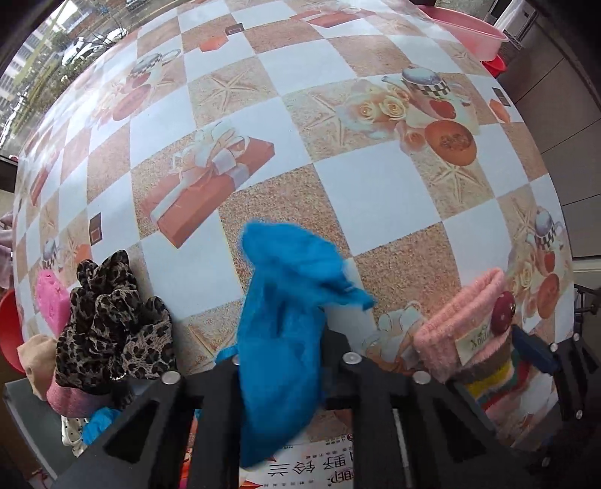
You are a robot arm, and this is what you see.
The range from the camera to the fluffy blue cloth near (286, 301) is 8.8 centimetres.
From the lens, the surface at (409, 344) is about 12.5 centimetres away.
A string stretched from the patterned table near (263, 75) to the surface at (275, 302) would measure 17.2 centimetres.
